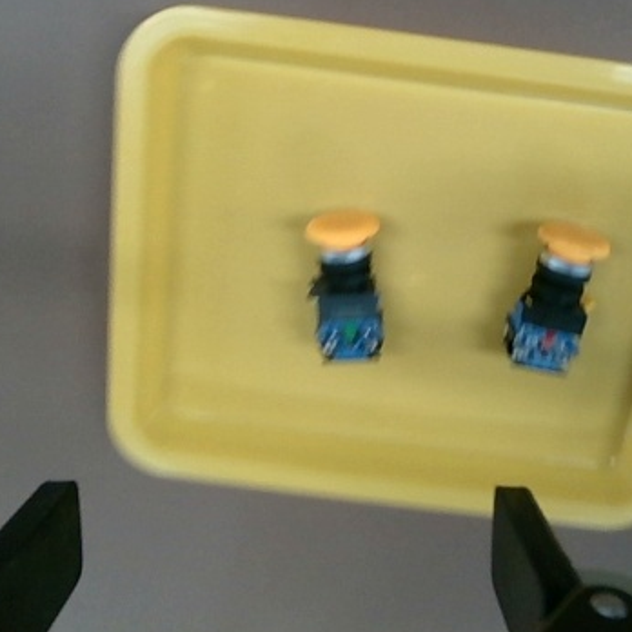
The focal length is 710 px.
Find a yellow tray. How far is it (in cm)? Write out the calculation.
Pixel: (260, 122)
Endpoints: (398, 504), (457, 43)
Size in pixels = √((457 - 398)² + (504 - 43)²) = 465 px
Real size ≈ 26.5 cm
Depth = focal length × real size / size in pixels = 710 × 26.5 / 465 = 40.5 cm
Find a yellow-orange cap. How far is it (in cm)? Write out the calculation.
Pixel: (338, 231)
Endpoints: (306, 230), (376, 230)
Size in pixels = 376 - 306 = 70 px
Real size ≈ 3.7 cm
Depth = focal length × real size / size in pixels = 710 × 3.7 / 70 = 37.5 cm
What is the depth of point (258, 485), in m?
0.418
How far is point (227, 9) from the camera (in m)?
0.365
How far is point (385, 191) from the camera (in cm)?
39.2
